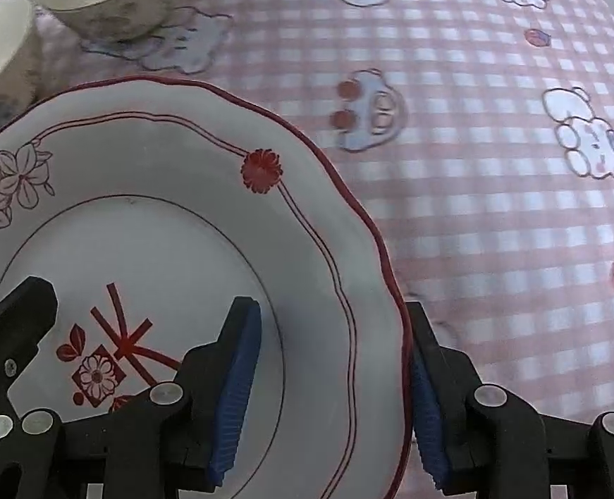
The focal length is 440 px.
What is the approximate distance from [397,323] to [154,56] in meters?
0.28

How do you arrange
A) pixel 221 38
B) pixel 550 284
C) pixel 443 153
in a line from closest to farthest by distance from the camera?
pixel 550 284 → pixel 443 153 → pixel 221 38

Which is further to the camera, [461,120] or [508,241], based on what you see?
[461,120]

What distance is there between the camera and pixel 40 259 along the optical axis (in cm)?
14.1

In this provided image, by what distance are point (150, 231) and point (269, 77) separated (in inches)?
6.94

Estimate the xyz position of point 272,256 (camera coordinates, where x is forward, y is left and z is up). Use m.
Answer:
(0.122, 0.010, -0.002)

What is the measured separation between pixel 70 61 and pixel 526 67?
1.190 feet

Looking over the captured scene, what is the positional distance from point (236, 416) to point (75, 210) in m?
0.10

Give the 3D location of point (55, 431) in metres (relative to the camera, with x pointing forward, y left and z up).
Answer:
(0.067, 0.047, -0.035)

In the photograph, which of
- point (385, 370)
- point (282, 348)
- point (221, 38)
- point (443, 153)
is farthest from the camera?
point (221, 38)

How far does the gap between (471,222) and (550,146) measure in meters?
0.09

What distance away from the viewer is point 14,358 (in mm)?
105

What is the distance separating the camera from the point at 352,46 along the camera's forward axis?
0.929 ft

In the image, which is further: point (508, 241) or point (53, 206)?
point (508, 241)

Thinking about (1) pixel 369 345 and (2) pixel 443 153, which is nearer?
(1) pixel 369 345

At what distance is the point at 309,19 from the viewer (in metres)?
0.29

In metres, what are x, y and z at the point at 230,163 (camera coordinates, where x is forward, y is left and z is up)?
(0.123, 0.022, 0.025)

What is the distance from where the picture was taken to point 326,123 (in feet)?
0.85

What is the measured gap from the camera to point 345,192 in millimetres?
112

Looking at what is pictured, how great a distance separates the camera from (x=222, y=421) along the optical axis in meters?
0.08

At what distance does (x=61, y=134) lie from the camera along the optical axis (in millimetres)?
129

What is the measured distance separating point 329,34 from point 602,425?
11.73 inches

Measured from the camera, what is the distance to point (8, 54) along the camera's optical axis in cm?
25.3
